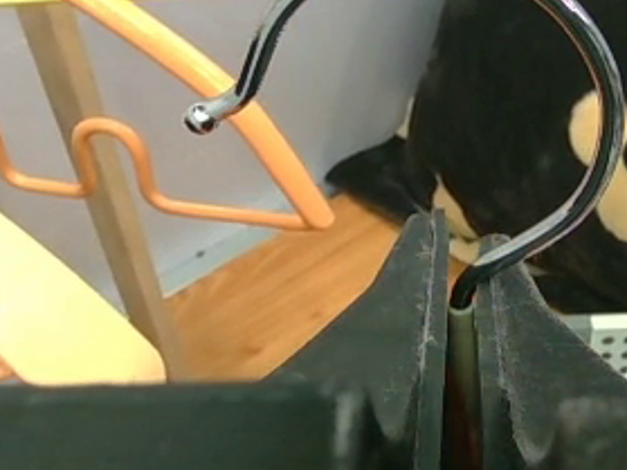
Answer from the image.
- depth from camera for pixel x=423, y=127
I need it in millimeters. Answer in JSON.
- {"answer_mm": 694}
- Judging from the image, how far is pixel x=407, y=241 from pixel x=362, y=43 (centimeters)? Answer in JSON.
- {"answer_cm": 65.2}
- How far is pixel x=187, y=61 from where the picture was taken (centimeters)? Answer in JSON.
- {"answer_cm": 23.7}
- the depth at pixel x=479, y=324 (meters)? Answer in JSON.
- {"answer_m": 0.099}
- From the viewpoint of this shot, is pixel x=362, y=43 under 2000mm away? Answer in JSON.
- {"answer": true}
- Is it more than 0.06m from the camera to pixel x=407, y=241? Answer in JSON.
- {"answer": true}
